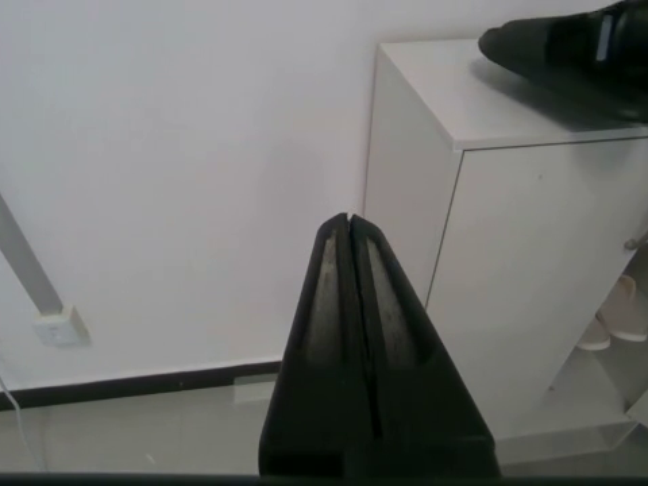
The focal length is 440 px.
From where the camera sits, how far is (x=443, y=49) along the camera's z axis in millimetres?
496

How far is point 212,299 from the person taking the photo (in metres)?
0.77

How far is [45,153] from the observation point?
1.796 feet

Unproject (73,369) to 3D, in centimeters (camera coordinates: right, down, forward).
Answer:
(-48.4, 24.4, 83.7)

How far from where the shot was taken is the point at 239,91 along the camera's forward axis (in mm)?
537

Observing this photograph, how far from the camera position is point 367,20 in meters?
0.51

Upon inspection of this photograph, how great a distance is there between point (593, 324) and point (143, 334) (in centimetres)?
75.1

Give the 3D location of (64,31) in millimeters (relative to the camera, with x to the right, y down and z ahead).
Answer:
(-278, -226, 465)

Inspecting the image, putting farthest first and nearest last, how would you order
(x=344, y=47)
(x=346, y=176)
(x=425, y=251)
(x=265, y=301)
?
(x=265, y=301), (x=346, y=176), (x=344, y=47), (x=425, y=251)

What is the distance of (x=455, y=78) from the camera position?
0.42 meters

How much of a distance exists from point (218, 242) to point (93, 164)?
20.5cm

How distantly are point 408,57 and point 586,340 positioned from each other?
484 mm

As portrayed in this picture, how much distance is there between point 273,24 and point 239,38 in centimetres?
4.1

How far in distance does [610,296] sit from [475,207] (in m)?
0.50

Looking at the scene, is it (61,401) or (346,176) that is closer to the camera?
(346,176)

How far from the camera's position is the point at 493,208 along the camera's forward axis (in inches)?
14.69

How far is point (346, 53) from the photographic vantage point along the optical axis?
52.9 cm

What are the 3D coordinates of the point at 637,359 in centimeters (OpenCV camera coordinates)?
(53.6, 20.0, 76.1)

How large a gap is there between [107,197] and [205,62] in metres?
0.24

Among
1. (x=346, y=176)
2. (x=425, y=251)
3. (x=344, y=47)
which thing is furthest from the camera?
(x=346, y=176)

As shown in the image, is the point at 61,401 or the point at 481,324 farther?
the point at 61,401

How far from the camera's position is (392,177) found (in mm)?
510

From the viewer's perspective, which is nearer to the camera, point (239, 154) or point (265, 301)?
point (239, 154)
